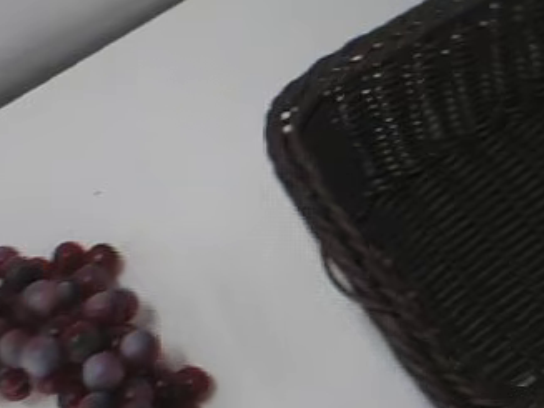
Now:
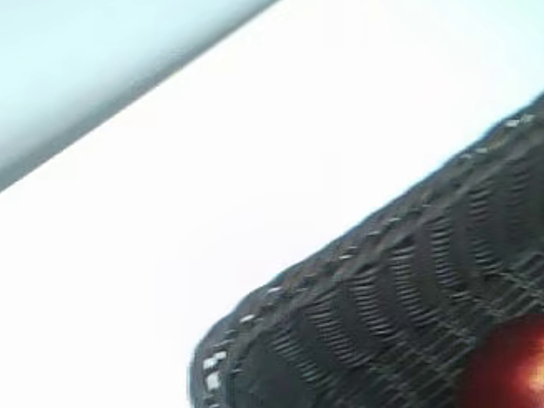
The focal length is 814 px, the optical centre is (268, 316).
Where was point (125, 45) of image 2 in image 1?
out of view
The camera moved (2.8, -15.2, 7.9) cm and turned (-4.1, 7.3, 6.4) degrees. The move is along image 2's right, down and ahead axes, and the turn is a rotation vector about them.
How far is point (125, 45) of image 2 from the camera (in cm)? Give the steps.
Same point in image 1: out of view, so can't triangulate
Depth by eye ≈ 42.2 cm
